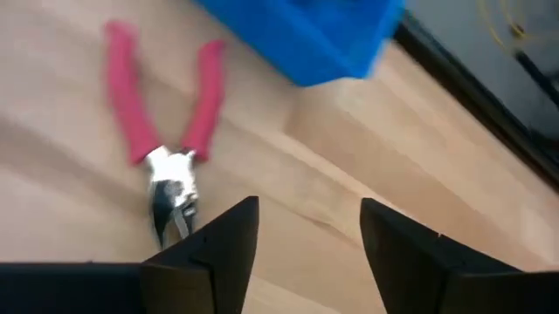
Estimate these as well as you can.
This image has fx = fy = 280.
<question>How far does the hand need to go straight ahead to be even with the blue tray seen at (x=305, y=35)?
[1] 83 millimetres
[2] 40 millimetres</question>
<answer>1</answer>
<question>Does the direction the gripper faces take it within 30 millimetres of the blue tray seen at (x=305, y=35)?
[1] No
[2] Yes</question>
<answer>1</answer>
